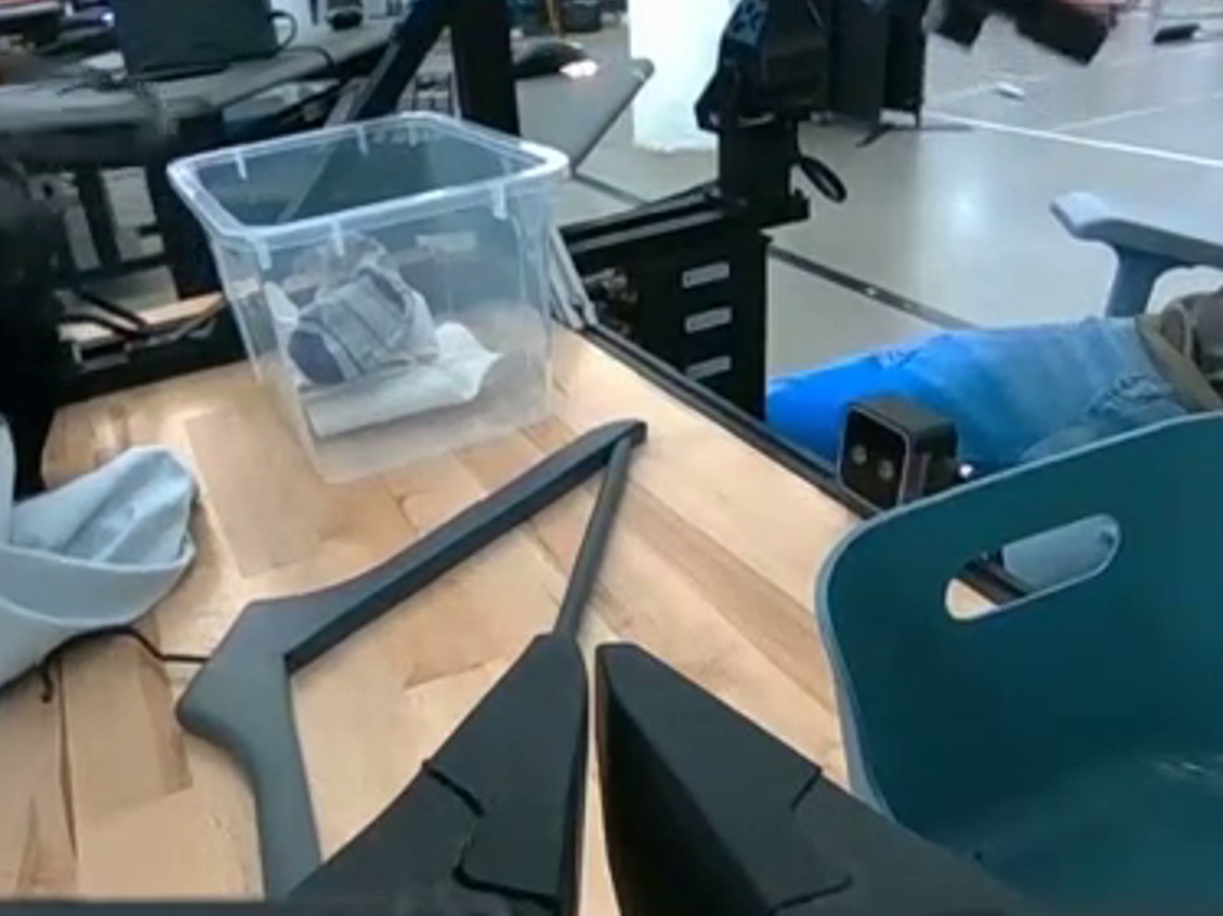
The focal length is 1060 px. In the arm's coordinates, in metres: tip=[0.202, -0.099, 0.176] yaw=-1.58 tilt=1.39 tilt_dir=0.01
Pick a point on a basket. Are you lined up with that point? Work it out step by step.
Basket: pixel (1211, 731)
Where the gripper would land, going straight down: below the image
Offset right in the image ~ 0.208 m
Offset up in the image ~ 0.180 m
Image right, in the arm's axes = (cos(yaw), sin(yaw)) = (cos(-1.58), sin(-1.58)) = (-0.009, -1.000)
Image up, in the arm's axes = (-sin(yaw), cos(yaw)) = (1.000, -0.009)
Move = offset right * image right + offset up * image up = 0.208 * (-0.009, -1.000) + 0.180 * (1.000, -0.009) = (0.178, -0.210) m
New position = tip + move = (0.202, -0.099) + (0.178, -0.210) = (0.380, -0.309) m
Distance to move = sqrt(0.178**2 + (-0.210)**2) = 0.275 m
Lined up (within 0.02 m)? 0.275 >= 0.02, so no
